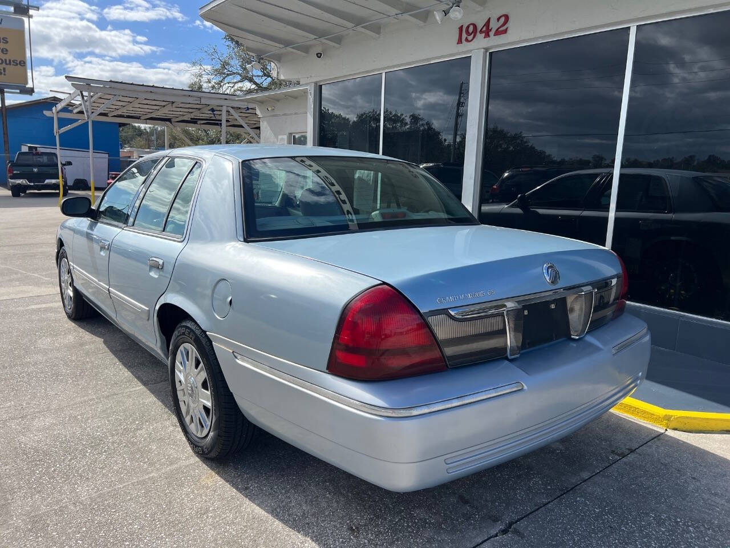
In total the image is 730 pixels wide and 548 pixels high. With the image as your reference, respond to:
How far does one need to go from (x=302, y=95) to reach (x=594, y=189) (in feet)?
24.9

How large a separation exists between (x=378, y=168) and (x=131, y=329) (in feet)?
6.40

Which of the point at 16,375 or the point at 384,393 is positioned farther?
the point at 16,375

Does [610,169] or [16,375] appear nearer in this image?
[16,375]

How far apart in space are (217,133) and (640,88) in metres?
32.8

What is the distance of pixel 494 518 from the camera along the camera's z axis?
8.17ft

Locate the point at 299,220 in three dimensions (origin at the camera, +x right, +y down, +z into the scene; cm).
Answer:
(-33, -27, 278)

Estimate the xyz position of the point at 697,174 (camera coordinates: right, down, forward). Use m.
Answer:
(2.92, -0.87, 4.80)

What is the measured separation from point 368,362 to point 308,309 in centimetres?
33

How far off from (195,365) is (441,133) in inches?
213

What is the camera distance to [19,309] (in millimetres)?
5785

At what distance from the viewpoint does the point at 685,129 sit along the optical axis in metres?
4.86

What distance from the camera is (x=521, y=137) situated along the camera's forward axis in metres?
6.27

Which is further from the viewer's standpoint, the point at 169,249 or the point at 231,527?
the point at 169,249

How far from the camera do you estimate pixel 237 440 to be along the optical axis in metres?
2.71

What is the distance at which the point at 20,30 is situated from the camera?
3359cm

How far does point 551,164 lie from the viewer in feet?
19.5

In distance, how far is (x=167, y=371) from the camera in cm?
419

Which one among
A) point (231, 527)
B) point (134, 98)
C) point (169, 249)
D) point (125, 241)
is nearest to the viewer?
point (231, 527)

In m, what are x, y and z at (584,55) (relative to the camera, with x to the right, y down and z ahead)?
(2.26, -2.25, 5.63)

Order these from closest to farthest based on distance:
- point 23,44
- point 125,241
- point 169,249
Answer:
point 169,249, point 125,241, point 23,44

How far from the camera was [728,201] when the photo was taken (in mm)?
4648

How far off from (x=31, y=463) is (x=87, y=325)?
262 centimetres
